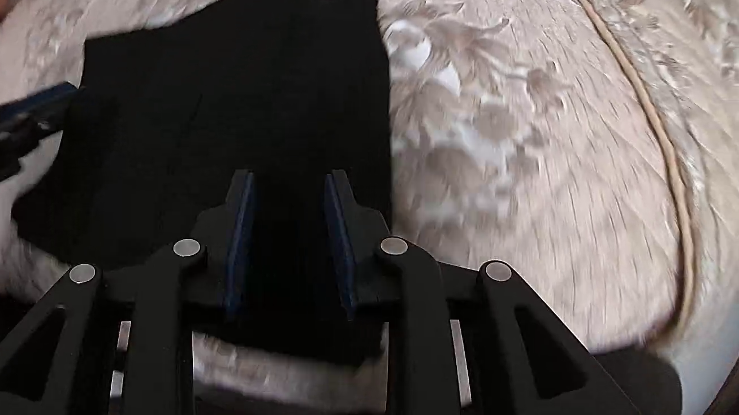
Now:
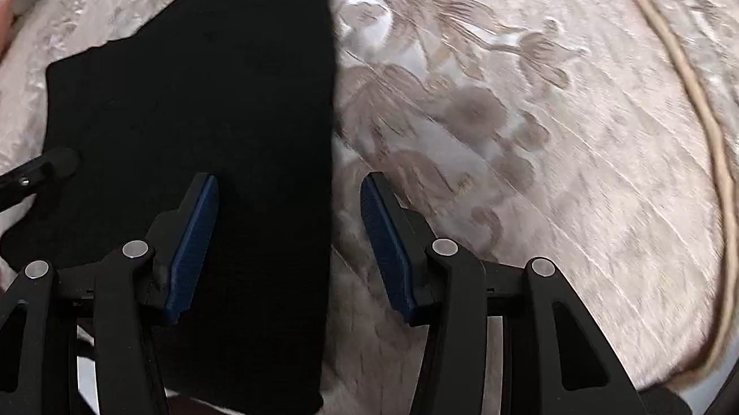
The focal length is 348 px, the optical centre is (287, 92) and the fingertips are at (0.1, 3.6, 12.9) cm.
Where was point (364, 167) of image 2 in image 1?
[411, 158]
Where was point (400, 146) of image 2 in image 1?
[441, 142]
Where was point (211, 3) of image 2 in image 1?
[264, 10]
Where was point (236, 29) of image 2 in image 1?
[292, 35]
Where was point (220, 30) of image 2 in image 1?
[277, 33]
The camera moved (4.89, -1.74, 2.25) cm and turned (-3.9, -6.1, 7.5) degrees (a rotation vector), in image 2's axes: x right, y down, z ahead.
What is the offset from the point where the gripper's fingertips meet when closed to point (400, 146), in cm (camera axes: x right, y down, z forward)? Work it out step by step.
Same point in image 1: (441, 142)
Lens distortion: too large to triangulate
Depth ≈ 12.3 cm
Right of the camera ≈ 4.2 cm
Down from the camera ≈ 2.0 cm
From the fingertips = (right, down, depth) − fingertips = (4.2, 2.0, 12.3) − (0.1, 3.6, 12.9) = (4.1, -1.6, -0.6) cm
Would the fingertips close on that exact spot? maybe
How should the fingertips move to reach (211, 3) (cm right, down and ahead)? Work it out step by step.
Same point in image 1: (264, 10)
Lens distortion: small
Without the rotation = (264, 10) rotated by (3.9, 6.1, -7.5) degrees = (289, -14)
Disparity in x = 289 − 211 = 78 px
Pixels from centre = 289 − 287 = 2 px
Depth = (focal length × move right − pixels from centre × move ahead) ÷ disparity = (348 × 4.89 − 2 × 2.25) ÷ 78 = (1701.72 − 4.5) ÷ 78 = 1697.22 ÷ 78 = 21.8 cm
Right of the camera ≈ -5.0 cm
Down from the camera ≈ -5.8 cm
From the fingertips = (right, down, depth) − fingertips = (-5.0, -5.8, 21.8) − (0.1, 3.6, 12.9) = (-5.1, -9.4, 8.9) cm
Would the fingertips close on that exact spot? no
